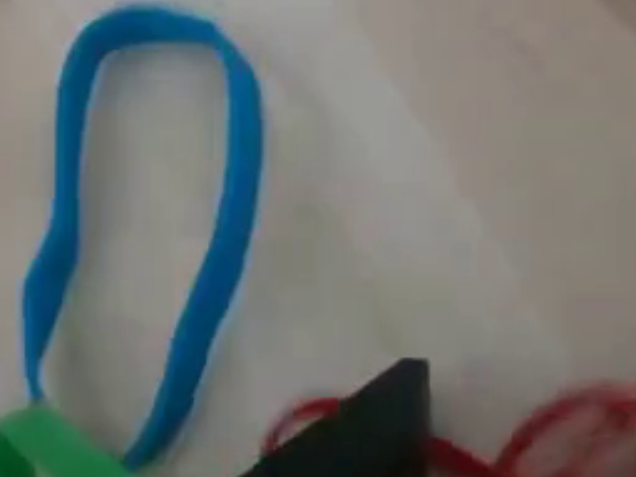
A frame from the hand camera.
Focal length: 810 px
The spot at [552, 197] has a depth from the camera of 11.6 centimeters.
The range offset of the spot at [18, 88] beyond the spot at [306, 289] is 2.7 centimeters.
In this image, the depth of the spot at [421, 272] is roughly 11.6 centimeters.
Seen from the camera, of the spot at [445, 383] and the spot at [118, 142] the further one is the spot at [118, 142].
